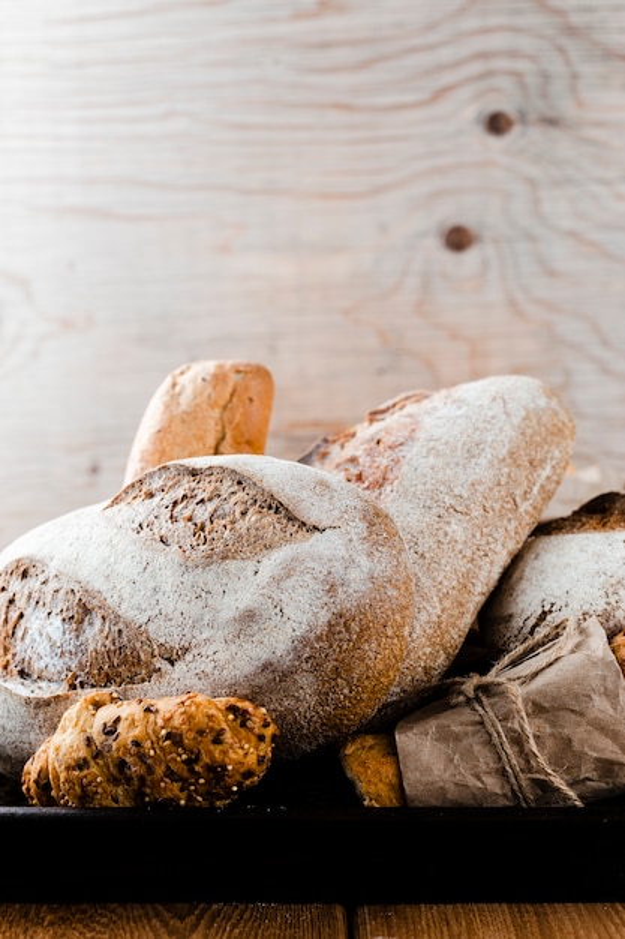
The physical width of the rustic bread at <454, 498> comes out to 0.124 m.
Of the small roll behind bread at <204, 414> and the small bread roll at <152, 752>, the more remote from the camera is the small roll behind bread.
The longest visible dimension of the small bread roll at <152, 752> is 0.101 m.
The range from the camera to the twine tied around paper at <513, 692> is 0.709 m.
The distance between the camera and the rustic bread at <454, 498> comes out to 0.794 m.
